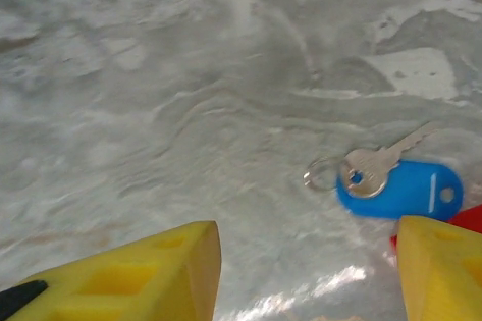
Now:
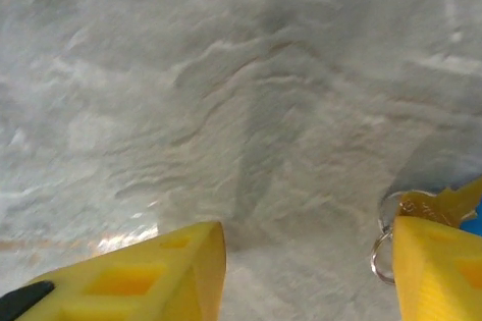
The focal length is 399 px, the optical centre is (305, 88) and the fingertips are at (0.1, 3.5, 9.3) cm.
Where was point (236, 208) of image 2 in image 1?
[195, 197]
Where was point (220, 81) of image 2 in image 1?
[182, 115]
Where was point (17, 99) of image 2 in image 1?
[60, 137]
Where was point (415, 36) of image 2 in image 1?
[291, 78]
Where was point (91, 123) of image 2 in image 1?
[104, 148]
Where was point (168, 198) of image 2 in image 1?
[152, 194]
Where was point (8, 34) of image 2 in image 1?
[59, 98]
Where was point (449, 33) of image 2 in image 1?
[311, 75]
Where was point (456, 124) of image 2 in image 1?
[325, 129]
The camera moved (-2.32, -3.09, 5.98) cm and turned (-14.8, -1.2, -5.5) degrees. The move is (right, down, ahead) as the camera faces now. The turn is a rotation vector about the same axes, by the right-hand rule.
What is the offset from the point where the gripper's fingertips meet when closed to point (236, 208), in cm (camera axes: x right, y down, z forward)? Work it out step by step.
In image 1: (195, 197)
Lens distortion: small
With the camera's turn undone = (195, 197) rotated by (14.8, 1.2, 5.5) degrees = (203, 81)
Parallax in y = 81 − 208 = -127 px
Pixels from centre = 81 − 88 = -7 px
Depth = (focal length × move down − pixels from centre × move ahead) / parallax = (399 × (-3.09) − (-7) × 5.98) / (-127) = (-1232.91 − (-41.86)) / (-127) = -1191.05 / (-127) = 9.4 cm
Right of the camera = (x − centre x) × depth / focal length = (236 − 305) × 9.4 / 399 = -1.6 cm
Down from the camera = (y − centre y) × depth / focal length = (208 − 88) × 9.4 / 399 = 2.8 cm
Offset = (right, down, depth) − fingertips = (-1.6, 2.8, 9.4) − (0.1, 3.5, 9.3) = (-1.7, -0.7, 0.1) cm
Between the fingers? yes
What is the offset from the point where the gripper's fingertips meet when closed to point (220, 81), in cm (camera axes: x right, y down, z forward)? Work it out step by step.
In image 1: (182, 115)
Lens distortion: small
With the camera's turn undone = (182, 115) rotated by (14.8, 1.2, 5.5) degrees = (192, -1)
Parallax in y = -1 − 81 = -82 px
Pixels from centre = -1 − 88 = -89 px
Depth = (focal length × move down − pixels from centre × move ahead) / parallax = (399 × (-3.09) − (-89) × 5.98) / (-82) = (-1232.91 − (-532.22)) / (-82) = -700.69 / (-82) = 8.5 cm
Right of the camera = (x − centre x) × depth / focal length = (220 − 305) × 8.5 / 399 = -1.8 cm
Down from the camera = (y − centre y) × depth / focal length = (81 − 88) × 8.5 / 399 = -0.1 cm
Offset = (right, down, depth) − fingertips = (-1.8, -0.1, 8.5) − (0.1, 3.5, 9.3) = (-1.9, -3.6, -0.8) cm
Between the fingers? no
